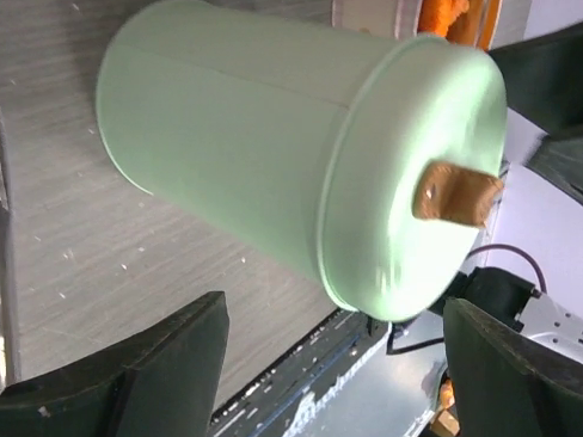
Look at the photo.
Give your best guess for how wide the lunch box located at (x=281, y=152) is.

roughly 3.5in

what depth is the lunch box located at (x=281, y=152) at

Somewhere near 5.9in.

